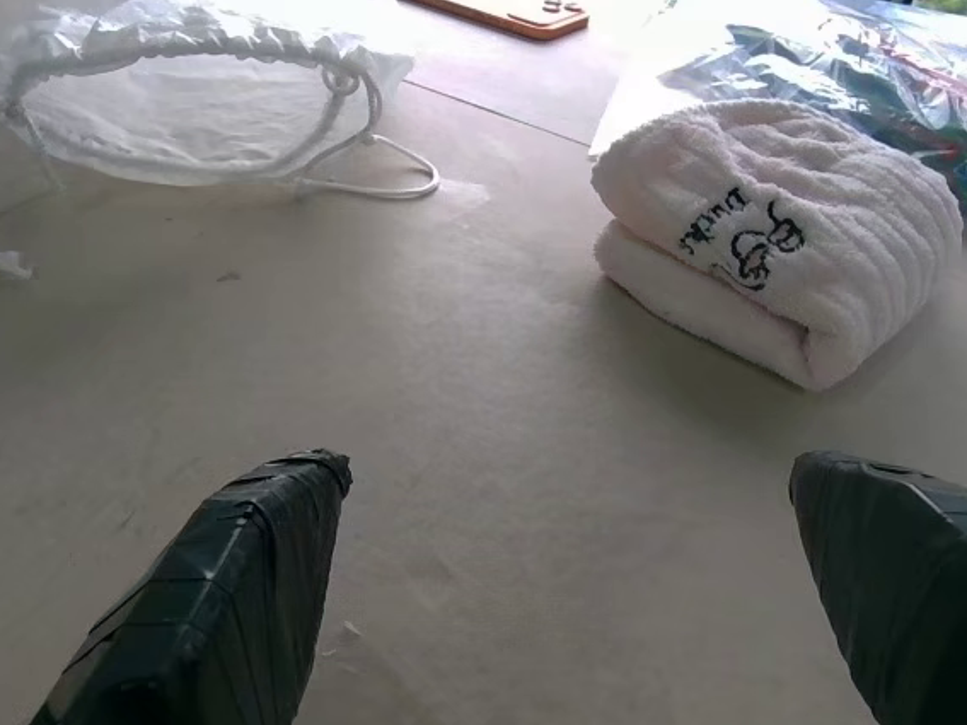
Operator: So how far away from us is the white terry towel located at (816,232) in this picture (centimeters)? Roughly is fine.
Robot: 22 cm.
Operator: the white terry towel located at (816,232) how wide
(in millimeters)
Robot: Close to 128 mm.
